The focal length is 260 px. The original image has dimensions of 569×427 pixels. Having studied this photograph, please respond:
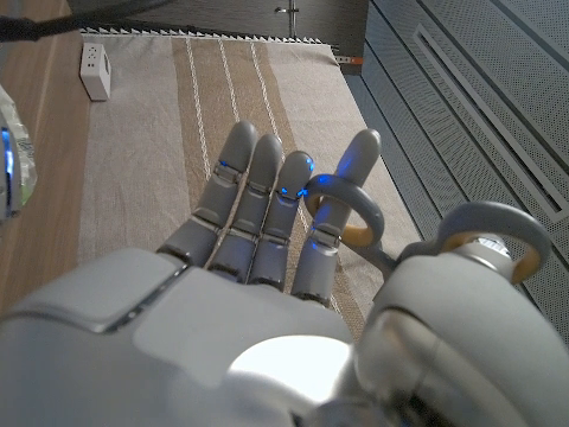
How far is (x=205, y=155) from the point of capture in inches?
29.58

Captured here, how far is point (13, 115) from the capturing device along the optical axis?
1.054ft

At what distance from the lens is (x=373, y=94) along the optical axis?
6.365ft

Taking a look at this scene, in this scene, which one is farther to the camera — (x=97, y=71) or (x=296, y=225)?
(x=97, y=71)

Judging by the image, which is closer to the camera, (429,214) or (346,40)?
(429,214)

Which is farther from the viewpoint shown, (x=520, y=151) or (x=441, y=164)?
(x=441, y=164)

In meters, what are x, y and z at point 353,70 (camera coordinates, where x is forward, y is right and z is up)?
(2.009, 0.541, 1.007)

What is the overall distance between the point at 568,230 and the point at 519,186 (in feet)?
0.762

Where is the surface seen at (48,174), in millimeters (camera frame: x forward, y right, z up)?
(527, -431, 64)

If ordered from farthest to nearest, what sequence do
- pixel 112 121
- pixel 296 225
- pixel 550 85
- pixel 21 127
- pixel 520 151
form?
pixel 520 151 > pixel 550 85 > pixel 112 121 > pixel 296 225 > pixel 21 127

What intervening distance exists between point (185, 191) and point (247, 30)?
4.614 feet

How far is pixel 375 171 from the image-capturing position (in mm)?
824

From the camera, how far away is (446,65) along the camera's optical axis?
1.352 metres

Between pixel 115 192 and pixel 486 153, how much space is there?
1.482 meters

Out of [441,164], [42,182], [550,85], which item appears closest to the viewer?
[42,182]

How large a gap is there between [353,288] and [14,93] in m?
0.716

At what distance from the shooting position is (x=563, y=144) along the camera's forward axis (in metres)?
0.908

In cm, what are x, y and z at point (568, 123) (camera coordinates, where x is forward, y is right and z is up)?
(89.1, 104.7, 30.5)

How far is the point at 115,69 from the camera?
2.819 ft

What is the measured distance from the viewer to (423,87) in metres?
1.507

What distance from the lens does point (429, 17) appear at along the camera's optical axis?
1.413 metres

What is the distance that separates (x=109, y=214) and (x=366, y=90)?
6.370 feet

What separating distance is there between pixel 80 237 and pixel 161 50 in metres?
0.638
